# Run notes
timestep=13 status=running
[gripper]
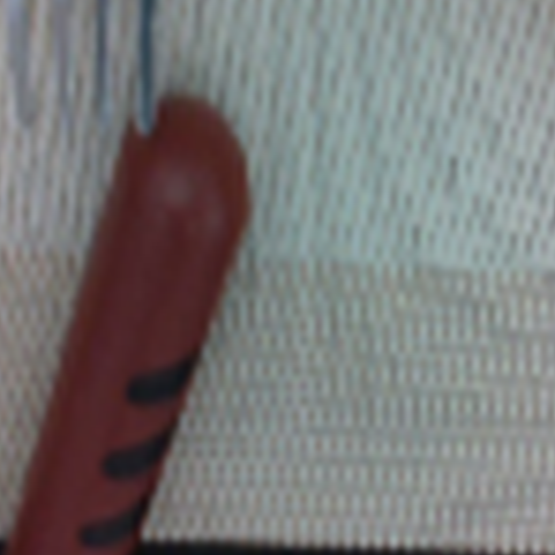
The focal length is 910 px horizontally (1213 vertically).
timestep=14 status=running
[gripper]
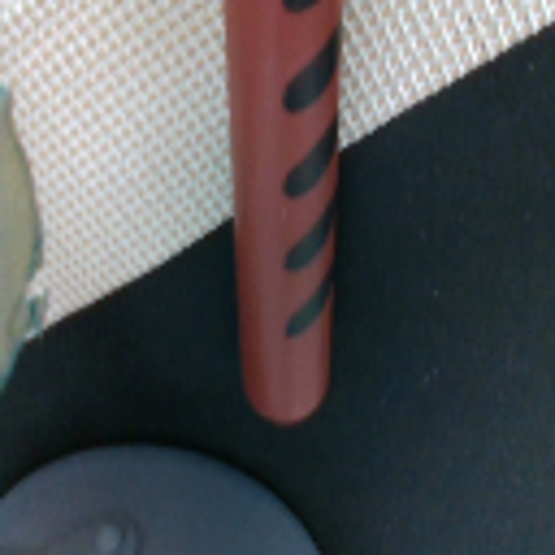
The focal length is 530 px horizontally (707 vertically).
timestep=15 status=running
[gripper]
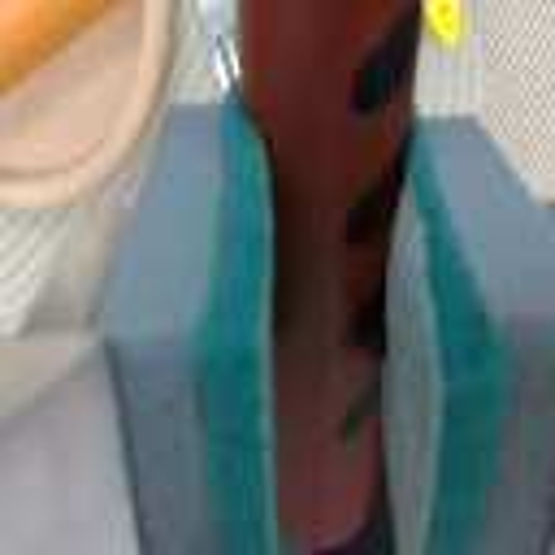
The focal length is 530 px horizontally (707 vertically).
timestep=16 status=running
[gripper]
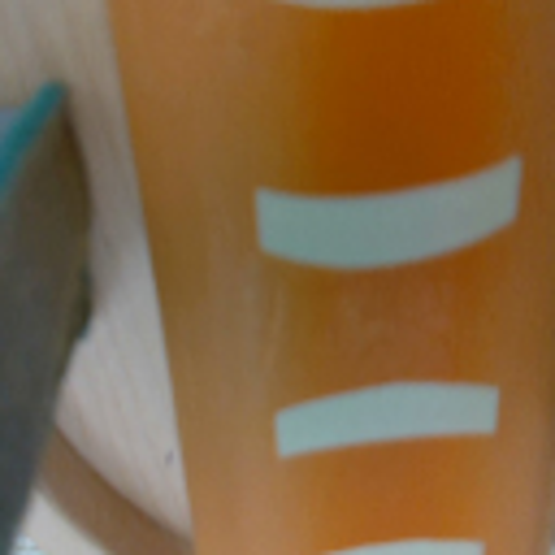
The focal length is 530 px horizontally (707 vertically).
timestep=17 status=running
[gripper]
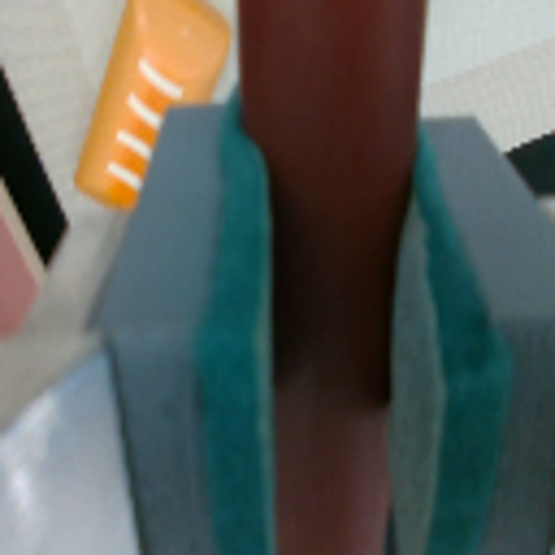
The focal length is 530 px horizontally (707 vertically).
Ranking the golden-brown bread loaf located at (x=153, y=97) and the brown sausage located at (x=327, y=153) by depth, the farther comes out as the golden-brown bread loaf.
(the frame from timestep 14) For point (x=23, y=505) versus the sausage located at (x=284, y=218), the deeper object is point (x=23, y=505).
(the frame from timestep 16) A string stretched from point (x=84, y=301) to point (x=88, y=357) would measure 0.8 cm.
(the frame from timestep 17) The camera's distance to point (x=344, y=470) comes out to 8.1 cm.
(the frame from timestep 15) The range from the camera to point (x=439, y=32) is 21.6 cm.
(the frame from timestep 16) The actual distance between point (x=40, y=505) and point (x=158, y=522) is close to 1.9 cm.
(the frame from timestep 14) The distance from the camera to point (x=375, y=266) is 11.5 cm.
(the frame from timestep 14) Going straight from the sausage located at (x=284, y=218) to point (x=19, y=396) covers 8.2 cm.
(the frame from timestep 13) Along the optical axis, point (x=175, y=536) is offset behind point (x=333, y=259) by 2.2 cm.
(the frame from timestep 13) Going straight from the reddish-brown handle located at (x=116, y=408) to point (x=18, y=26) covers 4.5 cm.
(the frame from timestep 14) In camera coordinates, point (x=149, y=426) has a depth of 13.5 cm.
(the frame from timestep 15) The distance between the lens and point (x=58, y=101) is 22.9 cm.
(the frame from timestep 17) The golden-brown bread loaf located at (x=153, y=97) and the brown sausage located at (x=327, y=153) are 22.3 cm apart.
